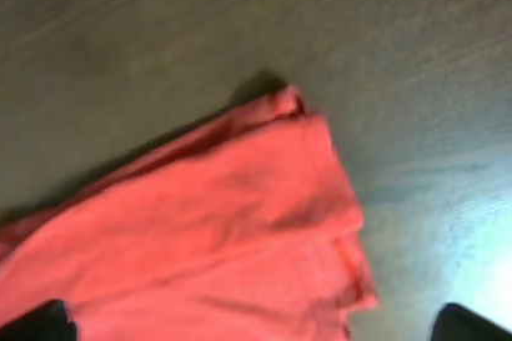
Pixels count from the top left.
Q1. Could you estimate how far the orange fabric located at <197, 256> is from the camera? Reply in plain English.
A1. From the lens, the orange fabric located at <197, 256> is about 0.250 m away.

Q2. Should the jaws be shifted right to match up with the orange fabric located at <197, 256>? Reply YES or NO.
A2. NO.

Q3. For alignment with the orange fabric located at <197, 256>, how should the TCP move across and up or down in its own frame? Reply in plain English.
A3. To center the orange fabric located at <197, 256> on the tool axis, the gripper moves 0.034 m left and 0.079 m down.

